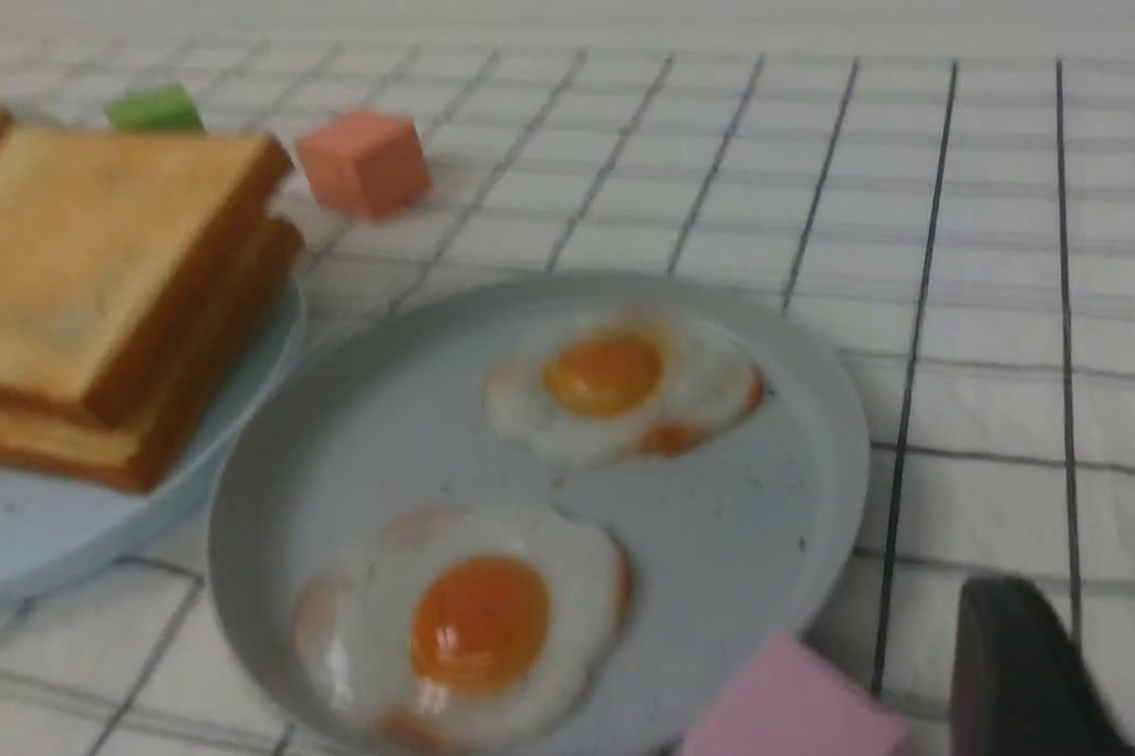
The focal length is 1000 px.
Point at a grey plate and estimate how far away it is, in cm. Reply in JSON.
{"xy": [366, 443], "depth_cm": 31.7}
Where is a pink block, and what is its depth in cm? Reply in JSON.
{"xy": [794, 736], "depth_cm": 20.0}
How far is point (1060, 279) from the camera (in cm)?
35.5
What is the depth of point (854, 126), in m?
0.446
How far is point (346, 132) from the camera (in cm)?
40.9
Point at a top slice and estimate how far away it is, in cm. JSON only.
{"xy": [111, 213], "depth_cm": 32.5}
